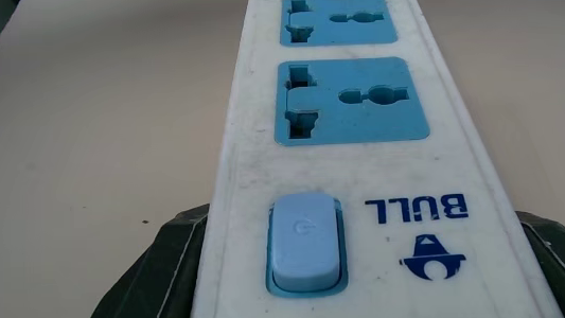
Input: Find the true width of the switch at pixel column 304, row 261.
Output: about 1.1 cm
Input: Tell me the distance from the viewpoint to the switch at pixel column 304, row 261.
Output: about 6.4 cm
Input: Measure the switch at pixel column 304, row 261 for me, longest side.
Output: about 1.6 cm
